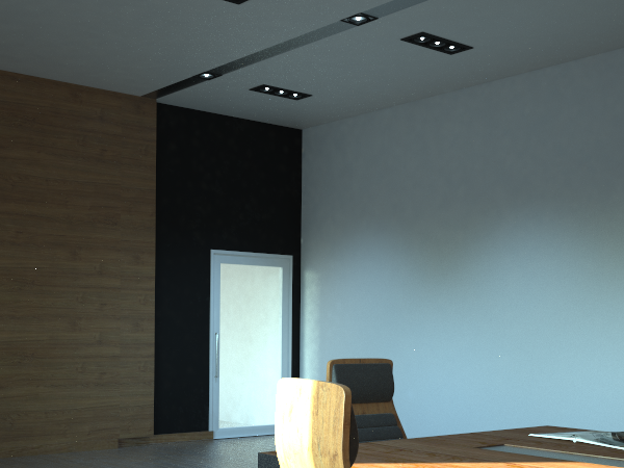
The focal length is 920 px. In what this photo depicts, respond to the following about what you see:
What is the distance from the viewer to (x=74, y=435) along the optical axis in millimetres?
9065

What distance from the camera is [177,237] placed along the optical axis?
10.2 meters

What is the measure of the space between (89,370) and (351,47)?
13.4ft

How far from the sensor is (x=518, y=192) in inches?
354

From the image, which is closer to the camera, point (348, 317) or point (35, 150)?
point (35, 150)

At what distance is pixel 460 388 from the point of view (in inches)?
366

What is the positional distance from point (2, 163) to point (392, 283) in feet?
13.9

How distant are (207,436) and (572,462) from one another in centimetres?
745

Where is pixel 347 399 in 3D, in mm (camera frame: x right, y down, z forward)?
(85, 390, 2147)

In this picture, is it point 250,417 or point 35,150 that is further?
point 250,417

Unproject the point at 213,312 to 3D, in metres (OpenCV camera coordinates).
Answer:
(-1.12, 0.89, 10.43)

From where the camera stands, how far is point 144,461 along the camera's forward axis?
847 centimetres

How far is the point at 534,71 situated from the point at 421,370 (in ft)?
10.4

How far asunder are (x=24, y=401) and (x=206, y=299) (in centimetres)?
246

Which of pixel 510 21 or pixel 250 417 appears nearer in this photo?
pixel 510 21

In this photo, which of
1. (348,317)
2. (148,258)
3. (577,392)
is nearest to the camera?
(577,392)

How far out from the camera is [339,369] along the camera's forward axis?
4172 mm

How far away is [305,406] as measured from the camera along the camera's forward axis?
7.63 ft

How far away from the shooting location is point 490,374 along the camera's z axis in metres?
9.03

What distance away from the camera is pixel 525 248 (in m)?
8.86

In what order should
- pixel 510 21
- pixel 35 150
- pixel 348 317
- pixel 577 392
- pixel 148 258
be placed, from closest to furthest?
pixel 510 21 < pixel 577 392 < pixel 35 150 < pixel 148 258 < pixel 348 317

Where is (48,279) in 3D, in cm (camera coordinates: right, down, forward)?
(-261, 44, 904)

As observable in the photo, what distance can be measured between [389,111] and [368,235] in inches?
53.9
